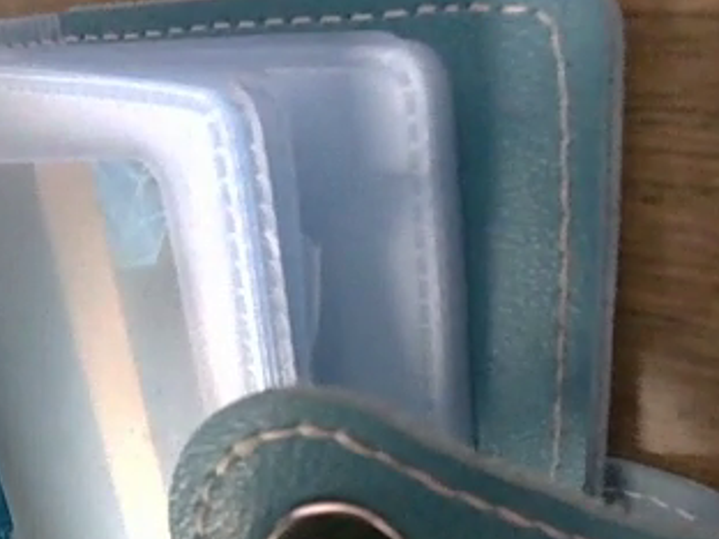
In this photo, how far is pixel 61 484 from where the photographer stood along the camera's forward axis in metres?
0.099

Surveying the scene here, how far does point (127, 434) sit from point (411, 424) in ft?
0.121

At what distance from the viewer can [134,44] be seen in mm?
84

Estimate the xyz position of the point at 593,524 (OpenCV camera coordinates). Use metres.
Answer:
(0.016, 0.017, 0.060)

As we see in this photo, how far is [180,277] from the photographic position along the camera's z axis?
0.074 meters

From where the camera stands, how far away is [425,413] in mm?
73

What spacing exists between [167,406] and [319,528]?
0.024 m

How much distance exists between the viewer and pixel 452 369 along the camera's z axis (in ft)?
0.237

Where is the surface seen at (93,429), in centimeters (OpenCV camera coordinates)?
(-2.8, 1.7, 9.1)

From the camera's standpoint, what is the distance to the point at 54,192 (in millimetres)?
81

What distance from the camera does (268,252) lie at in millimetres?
69

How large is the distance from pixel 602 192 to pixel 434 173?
0.041ft

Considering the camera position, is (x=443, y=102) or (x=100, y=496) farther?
(x=100, y=496)

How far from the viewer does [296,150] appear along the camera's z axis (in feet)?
0.229

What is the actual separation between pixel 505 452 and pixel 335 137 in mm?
30

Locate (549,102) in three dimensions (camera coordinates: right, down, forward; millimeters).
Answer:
(14, -12, 68)

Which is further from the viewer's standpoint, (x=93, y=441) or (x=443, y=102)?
(x=93, y=441)

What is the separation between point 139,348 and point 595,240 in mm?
41

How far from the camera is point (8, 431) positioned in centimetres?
10.2

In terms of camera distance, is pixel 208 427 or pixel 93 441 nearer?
pixel 208 427

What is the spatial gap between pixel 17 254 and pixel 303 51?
0.038 metres
